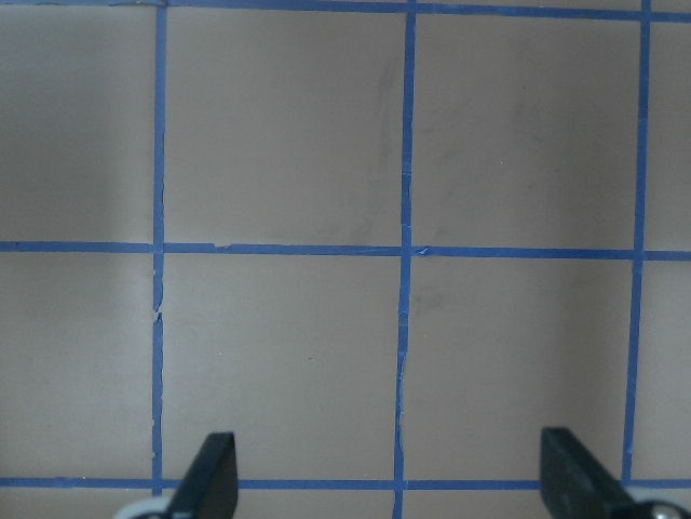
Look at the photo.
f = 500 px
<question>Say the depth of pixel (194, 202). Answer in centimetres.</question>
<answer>49.1 centimetres</answer>
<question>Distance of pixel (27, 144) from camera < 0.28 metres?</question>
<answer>no</answer>
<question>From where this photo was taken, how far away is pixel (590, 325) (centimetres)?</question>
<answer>50.8 centimetres</answer>
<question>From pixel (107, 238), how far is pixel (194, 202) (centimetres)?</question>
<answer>9.2 centimetres</answer>
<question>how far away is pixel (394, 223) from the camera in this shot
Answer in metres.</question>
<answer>0.499 metres</answer>
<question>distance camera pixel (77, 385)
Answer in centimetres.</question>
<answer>49.3 centimetres</answer>
